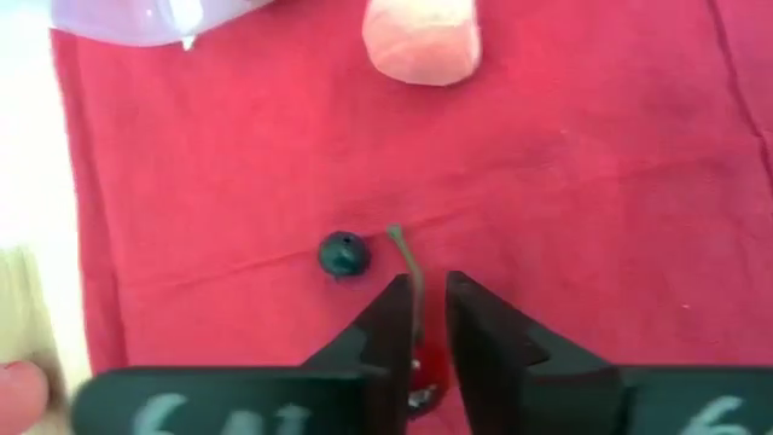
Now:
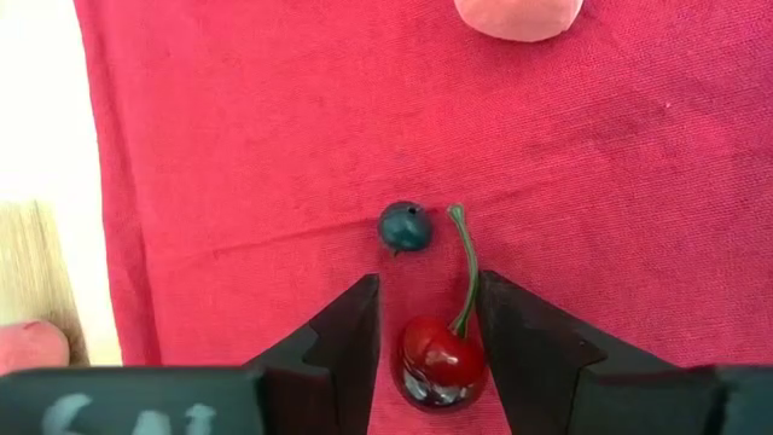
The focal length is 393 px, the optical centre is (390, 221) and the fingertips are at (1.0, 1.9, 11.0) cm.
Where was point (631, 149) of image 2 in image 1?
[534, 175]
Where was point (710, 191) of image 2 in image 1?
[603, 207]
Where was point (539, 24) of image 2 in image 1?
[446, 71]
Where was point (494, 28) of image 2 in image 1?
[407, 75]
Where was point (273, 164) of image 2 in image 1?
[229, 205]
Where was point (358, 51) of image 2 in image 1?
[297, 100]
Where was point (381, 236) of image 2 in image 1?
[320, 264]
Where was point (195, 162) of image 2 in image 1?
[161, 205]
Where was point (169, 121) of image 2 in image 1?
[138, 170]
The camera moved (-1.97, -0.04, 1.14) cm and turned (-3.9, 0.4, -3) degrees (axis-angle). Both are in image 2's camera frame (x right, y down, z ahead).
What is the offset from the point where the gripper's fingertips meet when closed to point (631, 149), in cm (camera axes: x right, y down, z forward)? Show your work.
Same point in image 1: (534, 175)
Lens distortion: small
With the camera's turn undone = (534, 175) rotated by (3.9, -0.4, 3) degrees = (535, 155)
Disparity in x = 535 - 631 = -96 px
Pixels from centre = 535 - 390 = 145 px
Depth = (focal length × move right - pixels from centre × move ahead) / disparity = (393 × (-1.97) - 145 × 1.14) / (-96) = (-774.21 - 165.3) / (-96) = -939.51 / (-96) = 9.8 cm
Right of the camera = (x - centre x) × depth / focal length = (631 - 390) × 9.8 / 393 = 6.0 cm
Down from the camera = (y - centre y) × depth / focal length = (149 - 221) × 9.8 / 393 = -1.8 cm
Offset = (right, down, depth) - fingertips = (6.0, -1.8, 9.8) - (1.0, 1.9, 11.0) = (5.0, -3.7, -1.2) cm
Between the fingers? no
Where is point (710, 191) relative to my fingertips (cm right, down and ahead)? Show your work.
Same point in image 1: (603, 207)
Lens distortion: small
With the camera's turn undone = (603, 207) rotated by (3.9, -0.4, 3) degrees = (601, 191)
Disparity in x = 601 - 710 = -109 px
Pixels from centre = 601 - 390 = 211 px
Depth = (focal length × move right - pixels from centre × move ahead) / disparity = (393 × (-1.97) - 211 × 1.14) / (-109) = (-774.21 - 240.54) / (-109) = -1014.75 / (-109) = 9.3 cm
Right of the camera = (x - centre x) × depth / focal length = (710 - 390) × 9.3 / 393 = 7.6 cm
Down from the camera = (y - centre y) × depth / focal length = (191 - 221) × 9.3 / 393 = -0.7 cm
Offset = (right, down, depth) - fingertips = (7.6, -0.7, 9.3) - (1.0, 1.9, 11.0) = (6.6, -2.6, -1.7) cm
Between the fingers? no
